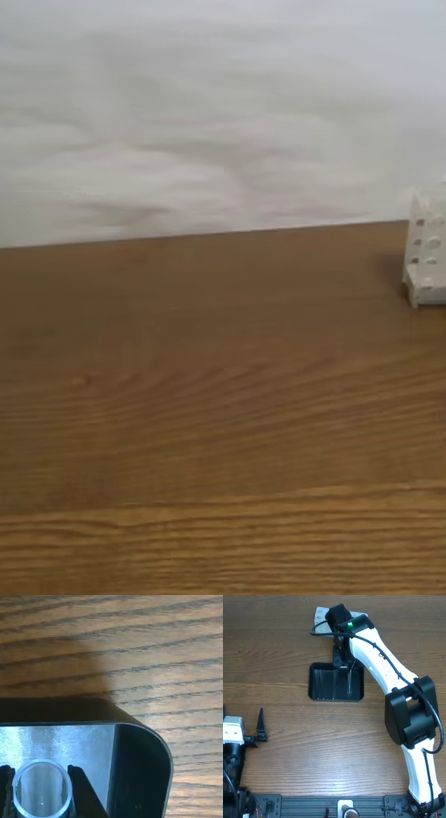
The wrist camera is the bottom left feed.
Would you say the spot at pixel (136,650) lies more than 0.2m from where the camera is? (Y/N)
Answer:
N
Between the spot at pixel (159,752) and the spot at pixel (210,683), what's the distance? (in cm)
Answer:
approx. 6.2cm
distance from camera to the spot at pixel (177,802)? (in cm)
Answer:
approx. 19.2cm
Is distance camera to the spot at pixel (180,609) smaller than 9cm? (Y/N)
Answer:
N
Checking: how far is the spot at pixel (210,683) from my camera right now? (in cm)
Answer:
approx. 17.1cm
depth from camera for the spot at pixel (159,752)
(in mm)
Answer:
approx. 127mm
